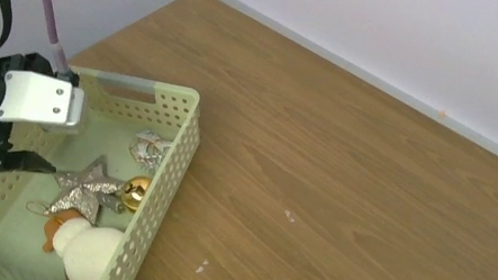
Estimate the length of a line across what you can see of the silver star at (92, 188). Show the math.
Real span: about 7.9 cm
Opposite edges: (56, 180), (114, 194)
Span in the image = sqrt((114 - 56)^2 + (194 - 180)^2) = 60 px
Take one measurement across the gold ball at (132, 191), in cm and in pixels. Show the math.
Real span: about 4.0 cm
Opposite edges: (126, 207), (140, 176)
Span in the image = sqrt((140 - 126)^2 + (207 - 176)^2) = 34 px
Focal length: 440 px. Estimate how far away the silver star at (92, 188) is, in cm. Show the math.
Distance from the camera = focal length * real span / span in the image = 440 * 7.9 / 60 = 57.9 cm
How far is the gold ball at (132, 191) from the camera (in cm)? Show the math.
Distance from the camera = focal length * real span / span in the image = 440 * 4.0 / 34 = 51.8 cm
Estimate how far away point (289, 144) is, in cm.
60.0
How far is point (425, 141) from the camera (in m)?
0.601
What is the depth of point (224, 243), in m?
0.513
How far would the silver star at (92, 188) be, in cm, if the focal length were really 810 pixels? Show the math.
Distance from the camera = focal length * real span / span in the image = 810 * 7.9 / 60 = 106.7 cm
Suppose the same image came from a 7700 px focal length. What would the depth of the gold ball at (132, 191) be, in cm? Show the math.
Distance from the camera = focal length * real span / span in the image = 7700 * 4.0 / 34 = 905.9 cm
